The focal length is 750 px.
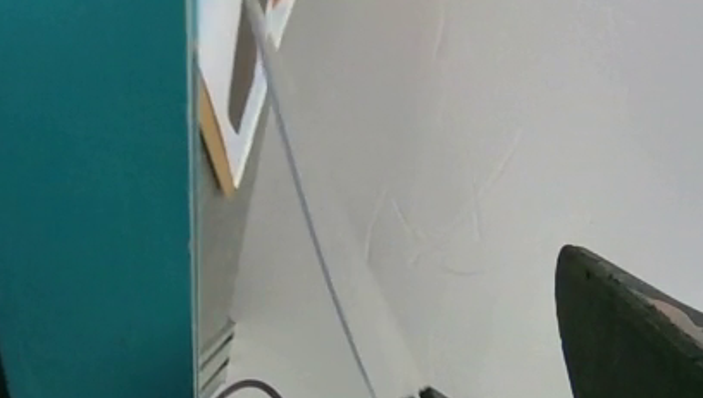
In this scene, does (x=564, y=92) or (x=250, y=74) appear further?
(x=564, y=92)

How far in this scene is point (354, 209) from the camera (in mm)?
835

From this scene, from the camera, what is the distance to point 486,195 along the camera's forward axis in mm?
824

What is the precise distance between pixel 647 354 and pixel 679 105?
2.550ft

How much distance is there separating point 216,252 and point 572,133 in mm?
404

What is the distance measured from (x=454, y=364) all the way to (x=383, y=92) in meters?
0.313

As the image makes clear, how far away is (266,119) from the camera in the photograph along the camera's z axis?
82.7cm

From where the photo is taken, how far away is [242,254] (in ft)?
2.767

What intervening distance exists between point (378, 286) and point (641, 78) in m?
0.367

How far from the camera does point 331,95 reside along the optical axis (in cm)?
82.8

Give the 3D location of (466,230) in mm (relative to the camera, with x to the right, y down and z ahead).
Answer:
(126, 34, 828)

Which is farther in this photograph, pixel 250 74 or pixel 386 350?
pixel 386 350

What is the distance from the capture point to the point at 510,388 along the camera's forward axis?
83.6cm

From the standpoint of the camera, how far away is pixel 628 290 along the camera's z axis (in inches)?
4.53

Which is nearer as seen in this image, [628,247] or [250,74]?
[250,74]

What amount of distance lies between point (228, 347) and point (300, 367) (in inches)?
3.35

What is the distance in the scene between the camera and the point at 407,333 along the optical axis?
2.758 ft

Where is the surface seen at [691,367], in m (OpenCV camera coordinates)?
(0.041, 0.020, 0.090)

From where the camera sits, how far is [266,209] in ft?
2.757

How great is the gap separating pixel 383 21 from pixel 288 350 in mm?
385

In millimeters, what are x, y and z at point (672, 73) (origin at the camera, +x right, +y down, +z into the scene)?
(348, -136, 802)
